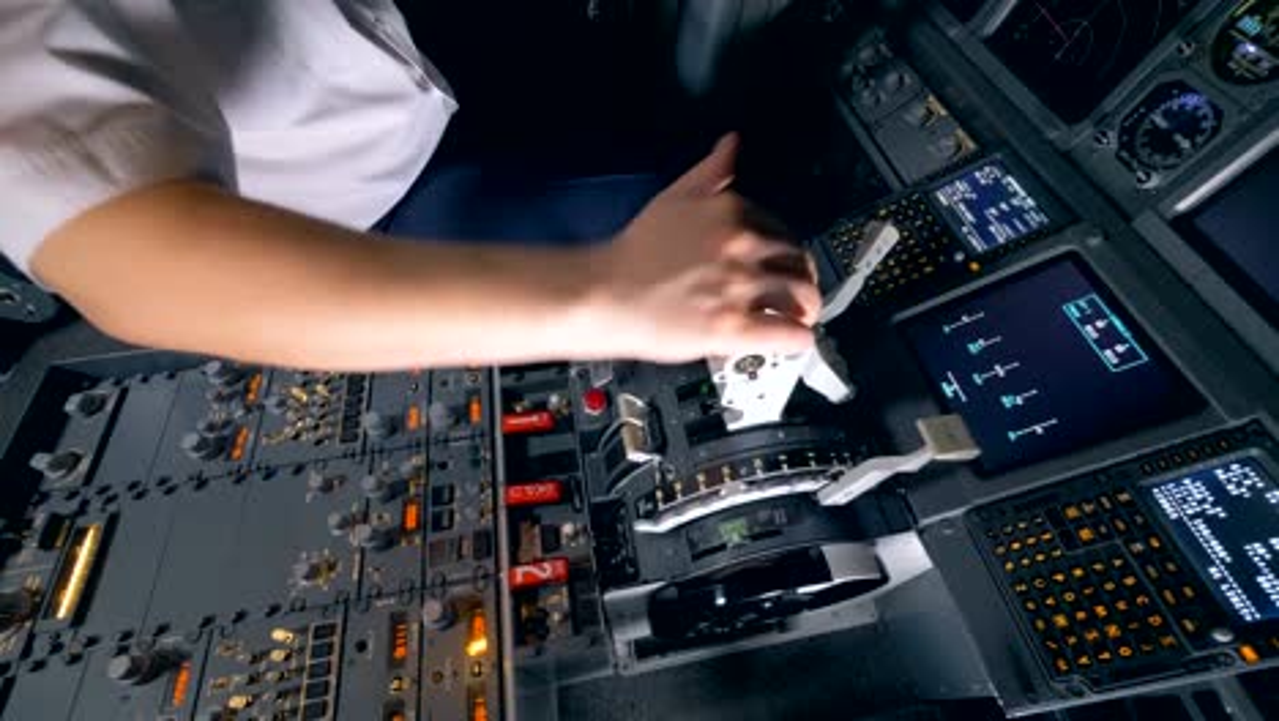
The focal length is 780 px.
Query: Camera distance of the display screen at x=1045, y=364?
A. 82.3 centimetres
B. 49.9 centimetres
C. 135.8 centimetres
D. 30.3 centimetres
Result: B
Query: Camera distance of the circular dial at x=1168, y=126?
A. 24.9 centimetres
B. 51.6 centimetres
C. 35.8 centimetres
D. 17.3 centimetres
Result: B
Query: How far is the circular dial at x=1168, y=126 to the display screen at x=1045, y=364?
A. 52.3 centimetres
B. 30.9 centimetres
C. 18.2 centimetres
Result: C
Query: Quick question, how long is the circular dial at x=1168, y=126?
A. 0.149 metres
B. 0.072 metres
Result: B
